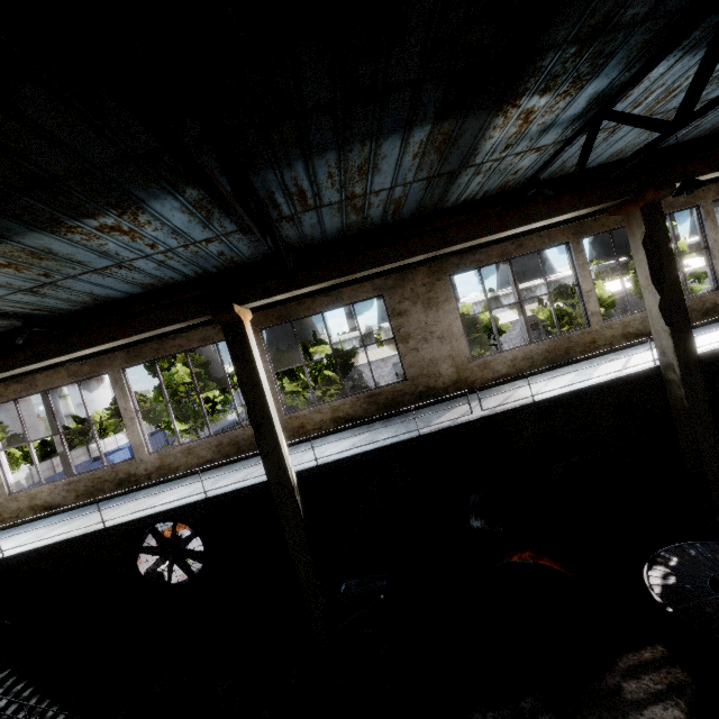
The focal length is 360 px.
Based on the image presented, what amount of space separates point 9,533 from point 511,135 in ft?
52.1

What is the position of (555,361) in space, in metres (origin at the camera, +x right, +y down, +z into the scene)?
(5.82, 0.05, 10.68)

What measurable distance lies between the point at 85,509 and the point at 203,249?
8001mm

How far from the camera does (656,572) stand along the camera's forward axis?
18.2 feet

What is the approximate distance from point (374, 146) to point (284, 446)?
19.8 feet

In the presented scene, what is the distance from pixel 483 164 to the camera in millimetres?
8211

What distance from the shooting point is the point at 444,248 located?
7.40 metres

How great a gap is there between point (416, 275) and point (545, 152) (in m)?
4.18

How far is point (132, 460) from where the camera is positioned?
34.2ft

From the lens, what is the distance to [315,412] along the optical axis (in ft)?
34.4

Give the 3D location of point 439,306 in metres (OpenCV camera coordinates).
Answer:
(2.35, -1.56, 10.51)

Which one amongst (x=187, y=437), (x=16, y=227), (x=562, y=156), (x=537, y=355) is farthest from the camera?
(x=187, y=437)

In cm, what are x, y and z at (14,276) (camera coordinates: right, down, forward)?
(-688, -164, 716)

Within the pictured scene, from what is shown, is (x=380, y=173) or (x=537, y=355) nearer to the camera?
(x=380, y=173)

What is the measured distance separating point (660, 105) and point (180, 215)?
10.2m

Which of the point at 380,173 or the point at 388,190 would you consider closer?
the point at 380,173

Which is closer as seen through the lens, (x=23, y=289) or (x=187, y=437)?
(x=23, y=289)

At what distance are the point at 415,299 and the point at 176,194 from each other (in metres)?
6.56

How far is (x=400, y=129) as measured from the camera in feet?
19.4

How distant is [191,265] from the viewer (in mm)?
9266

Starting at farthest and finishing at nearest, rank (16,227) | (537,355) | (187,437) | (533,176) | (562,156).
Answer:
(187,437), (537,355), (533,176), (562,156), (16,227)

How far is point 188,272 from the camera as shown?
31.8 feet

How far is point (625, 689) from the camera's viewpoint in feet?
18.7
